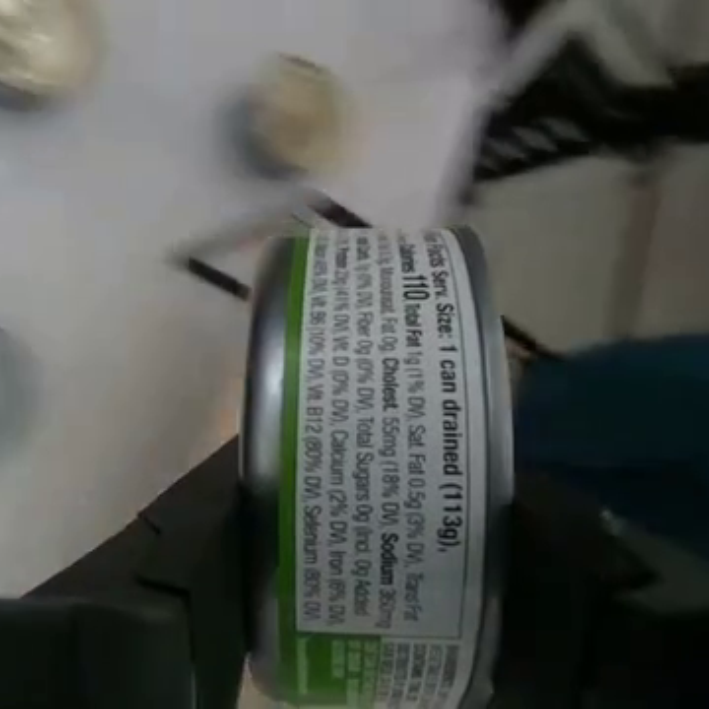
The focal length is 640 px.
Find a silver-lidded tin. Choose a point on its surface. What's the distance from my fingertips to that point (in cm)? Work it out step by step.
Where the fingertips would meet: at (347, 472), depth ≈ 11.0 cm
Silver-lidded tin: at (377, 396), depth ≈ 8.3 cm
Forward = object depth − fingertip depth = 8.3 − 11.0 = -2.7 cm
Right of the fingertips ≈ 0.1 cm
Down from the fingertips ≈ -1.4 cm
Total distance = √(forward² + right² + down²) = √((-2.7)² + 0.1² + (-1.4)²) = 3.0 cm
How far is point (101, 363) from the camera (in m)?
0.435
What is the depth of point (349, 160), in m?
0.562
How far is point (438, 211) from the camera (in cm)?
62.6
